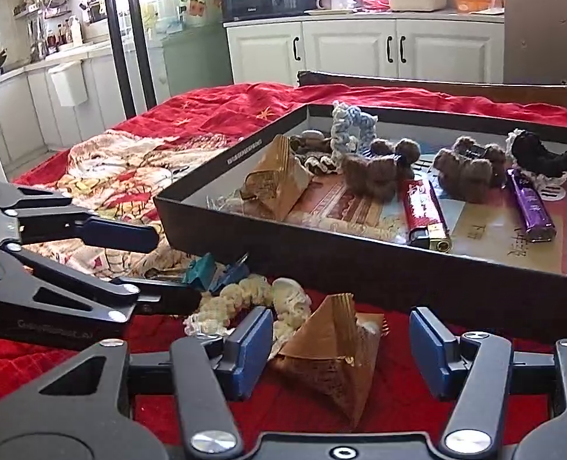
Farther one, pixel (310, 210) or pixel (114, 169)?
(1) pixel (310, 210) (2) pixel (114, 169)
(2) pixel (114, 169)
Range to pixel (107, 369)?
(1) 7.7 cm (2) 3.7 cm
(1) 7.7 cm
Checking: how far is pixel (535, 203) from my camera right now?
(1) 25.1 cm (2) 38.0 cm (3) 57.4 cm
(1) 25.1 cm
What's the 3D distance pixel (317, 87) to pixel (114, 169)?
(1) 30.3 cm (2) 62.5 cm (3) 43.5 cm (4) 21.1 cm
(1) 30.3 cm
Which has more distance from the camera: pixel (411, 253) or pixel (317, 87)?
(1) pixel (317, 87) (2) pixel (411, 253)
(1) pixel (317, 87)
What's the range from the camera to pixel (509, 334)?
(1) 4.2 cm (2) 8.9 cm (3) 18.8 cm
(3) 18.8 cm
